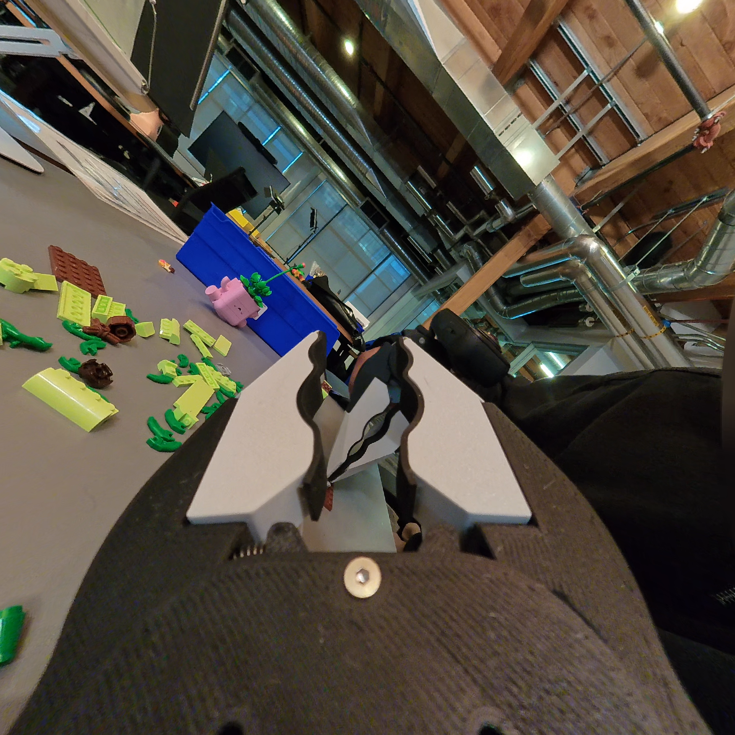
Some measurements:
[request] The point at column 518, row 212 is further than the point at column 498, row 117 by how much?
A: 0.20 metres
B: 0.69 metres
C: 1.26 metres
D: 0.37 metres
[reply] B
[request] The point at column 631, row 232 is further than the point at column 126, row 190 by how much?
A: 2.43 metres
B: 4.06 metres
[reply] A
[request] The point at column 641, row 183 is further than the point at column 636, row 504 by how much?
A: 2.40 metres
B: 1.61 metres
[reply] A
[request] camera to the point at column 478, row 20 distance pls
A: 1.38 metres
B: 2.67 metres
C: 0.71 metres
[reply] B
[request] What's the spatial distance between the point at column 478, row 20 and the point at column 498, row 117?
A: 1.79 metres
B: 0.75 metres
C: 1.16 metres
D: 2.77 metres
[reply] C
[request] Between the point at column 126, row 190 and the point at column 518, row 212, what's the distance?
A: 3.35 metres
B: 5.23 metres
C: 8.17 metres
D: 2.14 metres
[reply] A
